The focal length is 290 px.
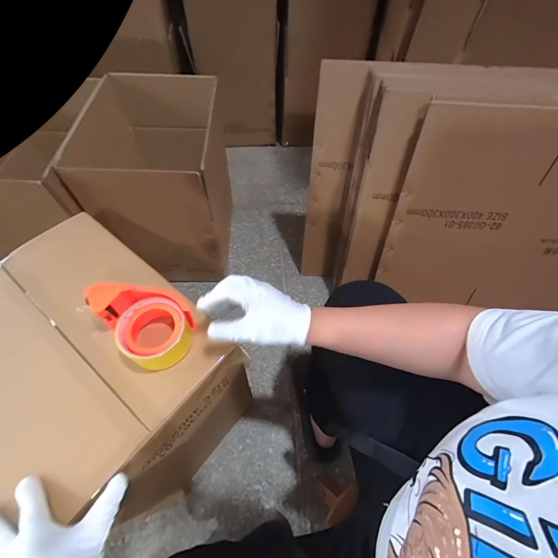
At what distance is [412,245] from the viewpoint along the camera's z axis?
2.475 feet

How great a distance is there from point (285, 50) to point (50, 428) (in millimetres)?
1289

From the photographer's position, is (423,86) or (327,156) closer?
(423,86)

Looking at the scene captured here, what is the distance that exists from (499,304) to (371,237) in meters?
0.452

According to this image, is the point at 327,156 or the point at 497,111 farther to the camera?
the point at 327,156

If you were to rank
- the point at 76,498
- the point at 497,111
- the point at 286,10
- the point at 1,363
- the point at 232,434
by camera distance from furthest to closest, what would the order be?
the point at 286,10
the point at 232,434
the point at 497,111
the point at 1,363
the point at 76,498

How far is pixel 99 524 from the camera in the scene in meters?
0.288

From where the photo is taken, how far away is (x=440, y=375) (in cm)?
35.3

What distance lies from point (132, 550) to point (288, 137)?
4.751 feet

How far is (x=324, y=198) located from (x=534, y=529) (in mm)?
756

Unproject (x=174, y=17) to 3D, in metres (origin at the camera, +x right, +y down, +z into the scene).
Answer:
(-0.345, -0.861, 0.946)

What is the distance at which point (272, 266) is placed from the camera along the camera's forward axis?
40.14 inches

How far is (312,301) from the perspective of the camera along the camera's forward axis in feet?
3.149

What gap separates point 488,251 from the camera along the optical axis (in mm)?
749

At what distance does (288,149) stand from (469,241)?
90.0 centimetres

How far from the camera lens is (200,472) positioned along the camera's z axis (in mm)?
700

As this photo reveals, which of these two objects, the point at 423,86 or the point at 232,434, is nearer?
the point at 423,86

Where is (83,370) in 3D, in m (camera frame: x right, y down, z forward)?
(-0.258, 0.121, 0.380)

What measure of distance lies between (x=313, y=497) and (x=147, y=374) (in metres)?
0.550

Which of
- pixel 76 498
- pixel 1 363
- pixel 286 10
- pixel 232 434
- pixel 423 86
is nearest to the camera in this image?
pixel 76 498

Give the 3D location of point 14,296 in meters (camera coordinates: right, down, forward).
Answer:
(-0.392, 0.026, 0.426)

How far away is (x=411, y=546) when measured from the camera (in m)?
0.215

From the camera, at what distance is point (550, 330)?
0.241m
